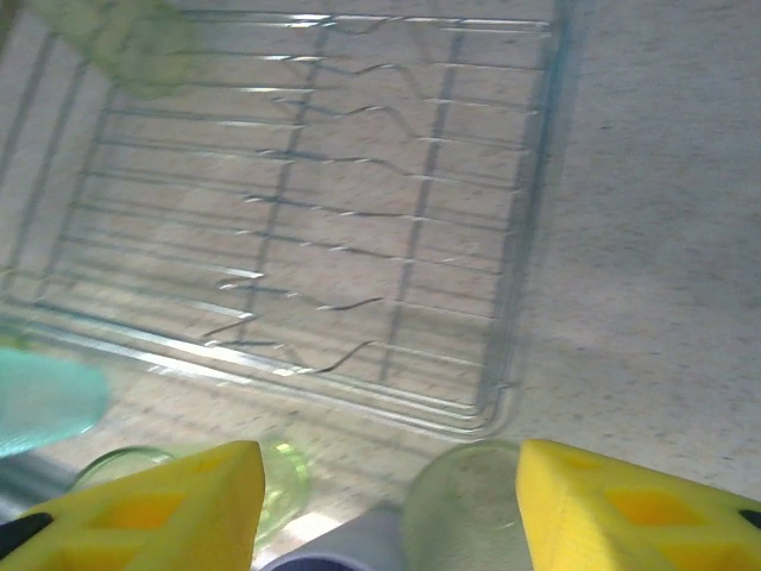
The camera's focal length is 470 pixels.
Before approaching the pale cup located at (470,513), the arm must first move 0.036 metres to the right and 0.101 metres down.
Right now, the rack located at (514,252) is 0.262 metres from the gripper tips.
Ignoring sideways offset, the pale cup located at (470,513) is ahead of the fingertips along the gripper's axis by 0.068 metres.
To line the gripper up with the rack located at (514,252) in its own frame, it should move 0.091 metres to the right and 0.050 metres down.
